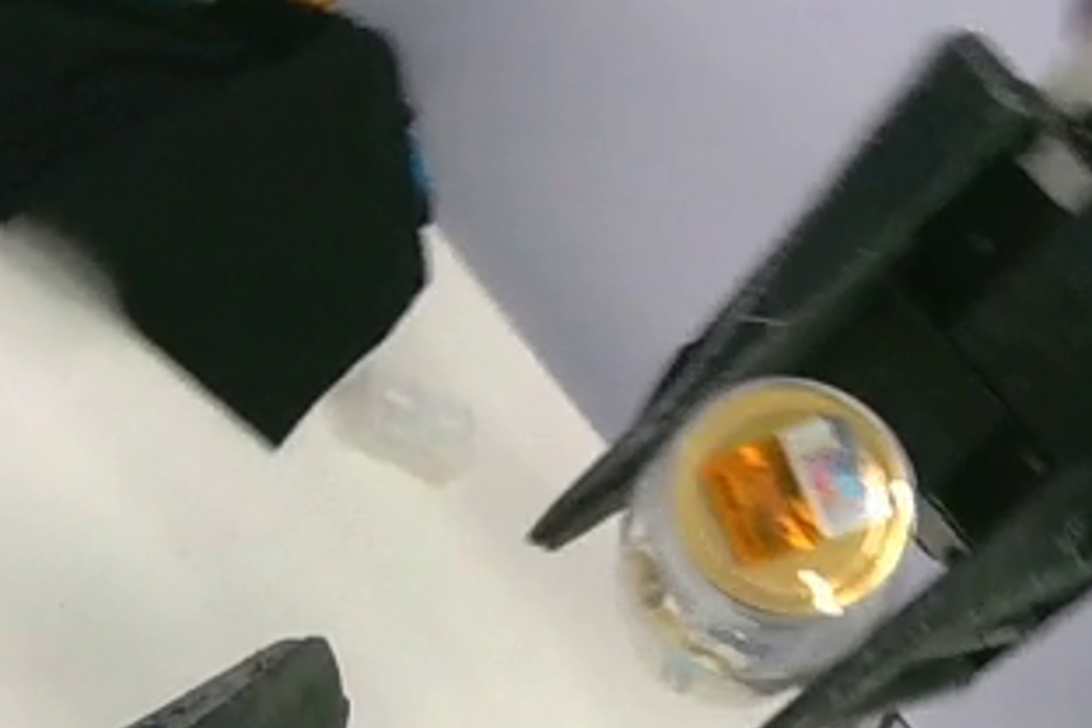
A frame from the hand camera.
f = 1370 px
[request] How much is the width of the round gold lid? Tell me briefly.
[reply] Around 3.8 centimeters across.
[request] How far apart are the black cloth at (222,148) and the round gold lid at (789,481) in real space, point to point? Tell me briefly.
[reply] Just about 42.4 centimeters.
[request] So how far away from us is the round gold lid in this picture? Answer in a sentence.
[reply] I'd estimate 21.0 centimeters.
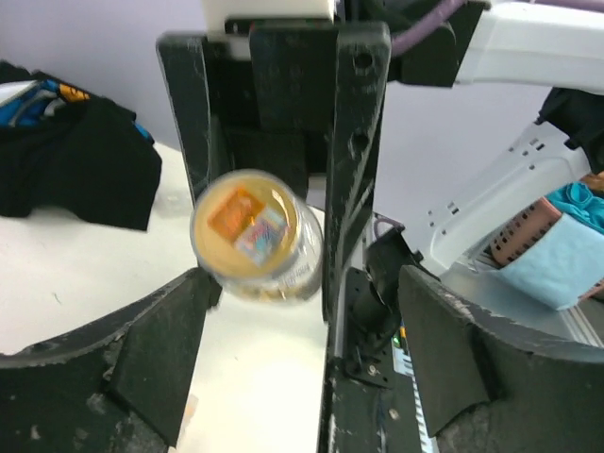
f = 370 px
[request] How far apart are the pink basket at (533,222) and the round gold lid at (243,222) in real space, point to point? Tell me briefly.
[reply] Just about 75.7 centimeters.
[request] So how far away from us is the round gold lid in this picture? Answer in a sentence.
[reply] I'd estimate 12.6 centimeters.
